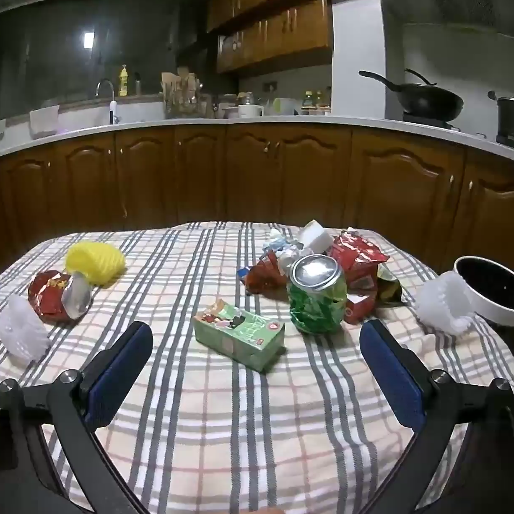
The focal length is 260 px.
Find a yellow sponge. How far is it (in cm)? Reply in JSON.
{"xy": [99, 262], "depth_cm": 33.6}
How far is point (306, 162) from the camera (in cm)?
110.0
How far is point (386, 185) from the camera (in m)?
0.83
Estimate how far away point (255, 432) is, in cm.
16.6
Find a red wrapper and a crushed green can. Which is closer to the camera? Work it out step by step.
Red wrapper: pixel (358, 256), depth: about 29.6 cm
Crushed green can: pixel (316, 288), depth: about 24.1 cm
Compare the depths: 24.1 < 29.6
Answer: crushed green can
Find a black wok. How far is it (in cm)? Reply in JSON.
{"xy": [428, 101], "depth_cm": 71.7}
